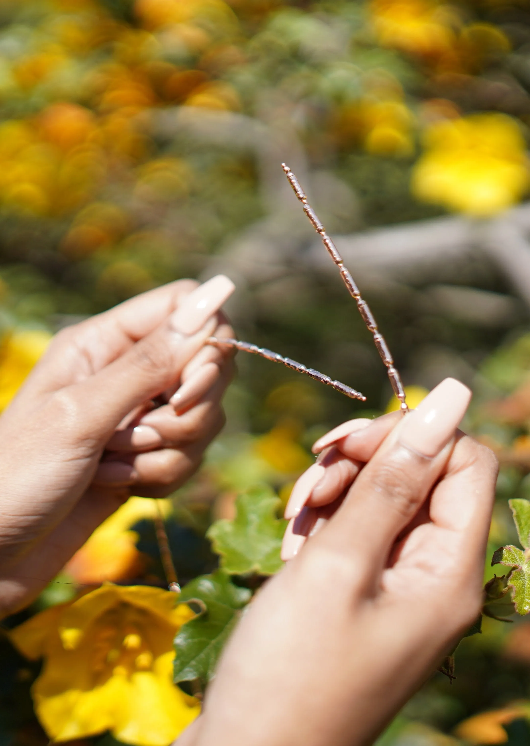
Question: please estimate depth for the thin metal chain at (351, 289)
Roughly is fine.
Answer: Approx. 0.26 metres

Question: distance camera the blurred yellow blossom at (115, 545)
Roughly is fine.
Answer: Approx. 0.37 metres

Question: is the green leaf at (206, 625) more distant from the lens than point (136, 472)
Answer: No

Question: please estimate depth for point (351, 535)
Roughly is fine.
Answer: Approx. 0.21 metres

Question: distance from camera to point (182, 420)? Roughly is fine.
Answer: Approx. 0.33 metres

